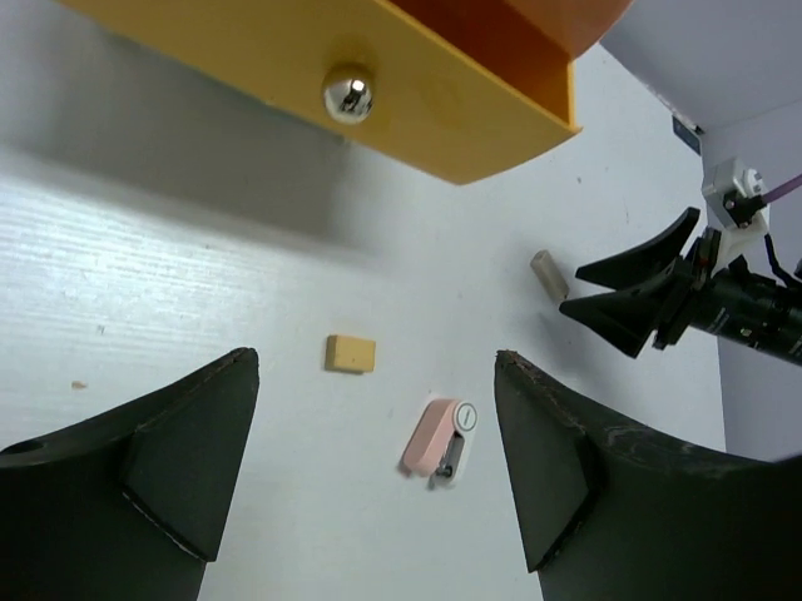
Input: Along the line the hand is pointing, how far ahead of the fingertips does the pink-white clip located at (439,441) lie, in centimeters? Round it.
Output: around 7 cm
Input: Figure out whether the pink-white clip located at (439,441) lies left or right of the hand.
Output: right
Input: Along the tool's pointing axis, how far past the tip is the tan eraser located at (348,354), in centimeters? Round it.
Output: around 10 cm
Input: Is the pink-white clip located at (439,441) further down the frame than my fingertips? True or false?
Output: true
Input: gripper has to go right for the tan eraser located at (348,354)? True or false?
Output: false
